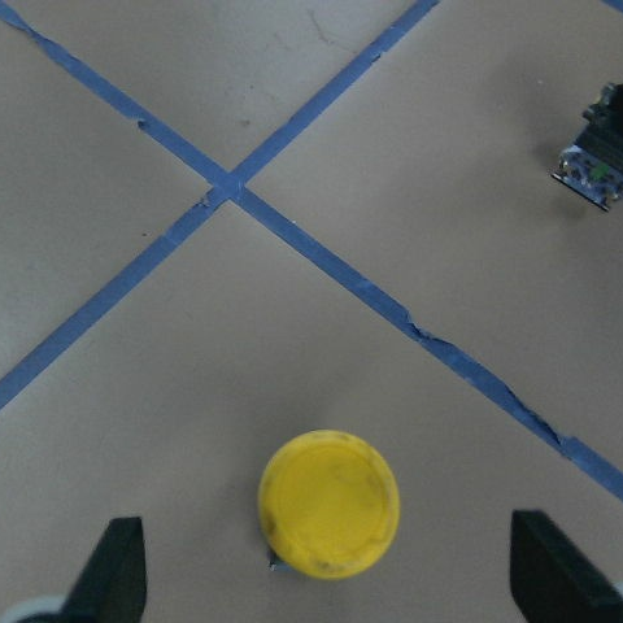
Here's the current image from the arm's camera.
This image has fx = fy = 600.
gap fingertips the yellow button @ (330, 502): 29 millimeters
